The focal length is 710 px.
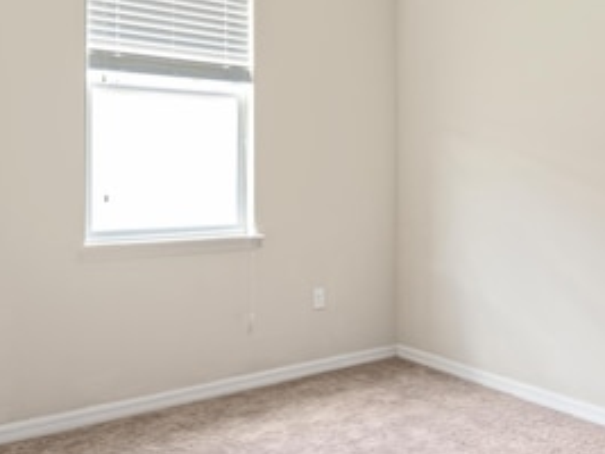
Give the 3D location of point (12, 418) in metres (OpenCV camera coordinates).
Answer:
(-1.25, 0.82, 3.24)

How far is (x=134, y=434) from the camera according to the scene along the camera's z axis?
3284mm

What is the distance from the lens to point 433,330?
4253 mm

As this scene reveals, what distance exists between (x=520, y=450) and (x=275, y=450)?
103 cm

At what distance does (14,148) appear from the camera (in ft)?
10.4

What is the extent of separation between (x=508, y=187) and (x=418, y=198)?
27.8 inches

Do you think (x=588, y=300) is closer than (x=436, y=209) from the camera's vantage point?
Yes

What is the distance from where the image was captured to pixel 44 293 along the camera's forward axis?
329cm

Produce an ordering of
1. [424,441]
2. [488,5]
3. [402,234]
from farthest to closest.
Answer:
[402,234] > [488,5] > [424,441]

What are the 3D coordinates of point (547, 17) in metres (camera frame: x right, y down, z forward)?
(1.23, -1.05, 3.45)

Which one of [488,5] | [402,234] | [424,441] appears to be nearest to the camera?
[424,441]

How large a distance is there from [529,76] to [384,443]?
6.34ft

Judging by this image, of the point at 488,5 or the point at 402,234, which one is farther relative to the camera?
the point at 402,234

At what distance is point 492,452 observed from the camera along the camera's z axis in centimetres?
302

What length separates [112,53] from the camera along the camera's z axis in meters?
3.41

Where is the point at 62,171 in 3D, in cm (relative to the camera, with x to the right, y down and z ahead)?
(-108, -26, 329)

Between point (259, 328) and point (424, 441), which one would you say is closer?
point (424, 441)

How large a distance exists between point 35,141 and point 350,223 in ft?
6.04

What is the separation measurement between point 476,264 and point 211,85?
1.74 meters

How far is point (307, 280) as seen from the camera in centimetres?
411

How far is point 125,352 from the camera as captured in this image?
3.52 metres

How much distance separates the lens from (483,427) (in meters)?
3.31

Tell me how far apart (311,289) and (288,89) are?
1144mm
